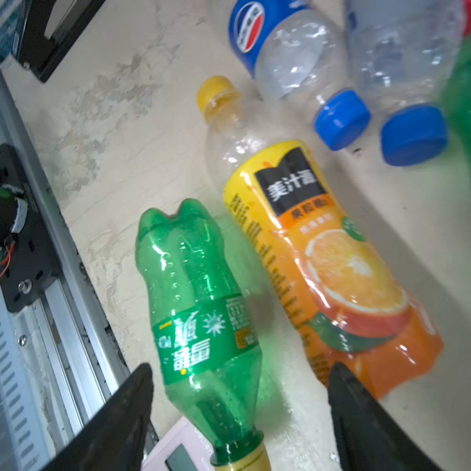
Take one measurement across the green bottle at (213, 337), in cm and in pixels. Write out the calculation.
Physical size ≈ 5.4 cm
Endpoints: (158, 351), (252, 329)
Apparent size = √((252 − 158)² + (351 − 329)²) = 97 px
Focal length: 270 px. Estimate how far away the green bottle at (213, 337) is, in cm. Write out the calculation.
Depth = focal length × physical size / apparent size = 270 × 5.4 / 97 = 15.0 cm
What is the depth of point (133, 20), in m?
0.307
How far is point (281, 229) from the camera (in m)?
0.138
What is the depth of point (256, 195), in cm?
14.5
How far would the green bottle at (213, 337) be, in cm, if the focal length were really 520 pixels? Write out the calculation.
Depth = focal length × physical size / apparent size = 520 × 5.4 / 97 = 28.9 cm
